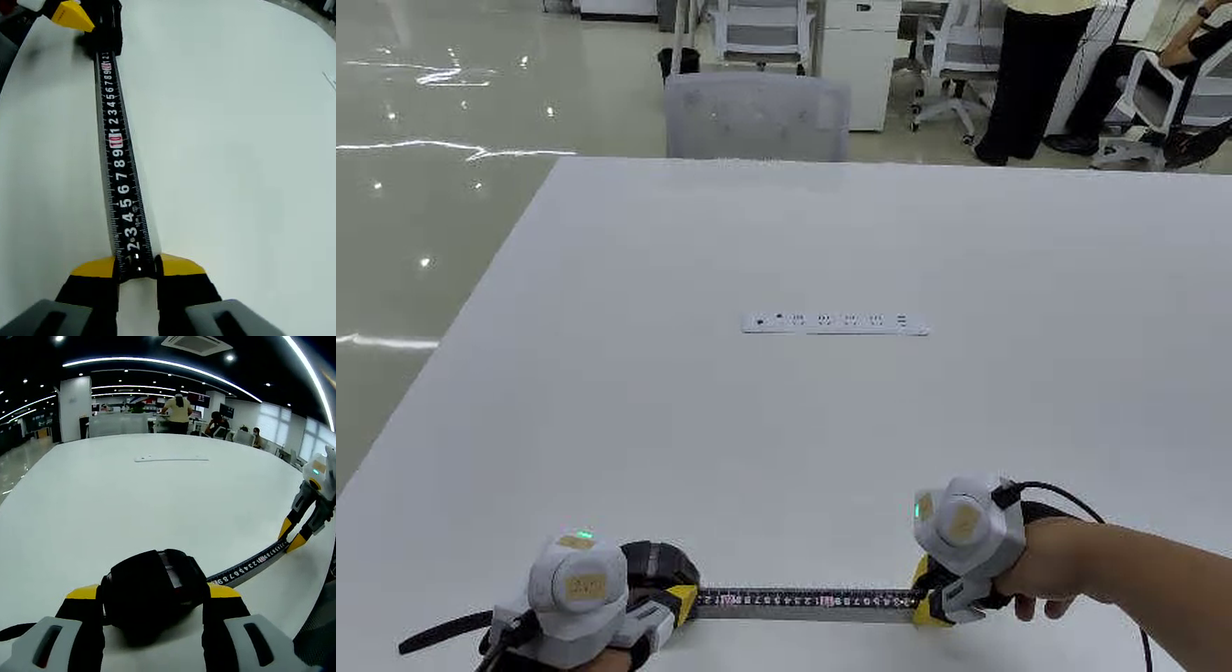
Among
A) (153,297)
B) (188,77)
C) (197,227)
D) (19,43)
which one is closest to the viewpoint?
(153,297)

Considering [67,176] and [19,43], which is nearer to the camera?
[67,176]

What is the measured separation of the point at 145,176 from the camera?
149 millimetres

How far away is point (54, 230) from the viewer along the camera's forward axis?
124 millimetres

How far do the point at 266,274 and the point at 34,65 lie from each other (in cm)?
36.0

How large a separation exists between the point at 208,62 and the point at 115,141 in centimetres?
16.6

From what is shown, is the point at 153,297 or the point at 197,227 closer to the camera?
the point at 153,297

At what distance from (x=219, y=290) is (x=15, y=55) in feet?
1.421

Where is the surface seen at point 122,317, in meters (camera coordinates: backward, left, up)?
(-0.106, 0.028, -0.109)

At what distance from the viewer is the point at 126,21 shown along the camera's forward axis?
0.819 ft

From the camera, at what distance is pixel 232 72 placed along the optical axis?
0.214 meters

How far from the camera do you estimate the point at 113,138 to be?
0.139 meters

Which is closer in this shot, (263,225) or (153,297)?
(153,297)

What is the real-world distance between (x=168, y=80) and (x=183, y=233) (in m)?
0.153

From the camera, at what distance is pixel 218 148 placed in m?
0.167

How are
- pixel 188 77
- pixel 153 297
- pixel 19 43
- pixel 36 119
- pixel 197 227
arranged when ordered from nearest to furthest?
pixel 153 297 → pixel 197 227 → pixel 36 119 → pixel 188 77 → pixel 19 43

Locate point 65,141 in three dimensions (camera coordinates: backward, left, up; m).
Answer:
(-0.154, 0.091, 0.024)

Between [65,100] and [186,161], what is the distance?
13.7cm

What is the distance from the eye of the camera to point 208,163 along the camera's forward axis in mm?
160

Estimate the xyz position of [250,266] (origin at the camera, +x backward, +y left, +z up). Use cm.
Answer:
(-13.1, -6.9, -7.7)

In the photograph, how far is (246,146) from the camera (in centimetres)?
17.1

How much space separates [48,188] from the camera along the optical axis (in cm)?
13.6

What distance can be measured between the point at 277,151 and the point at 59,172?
0.206m
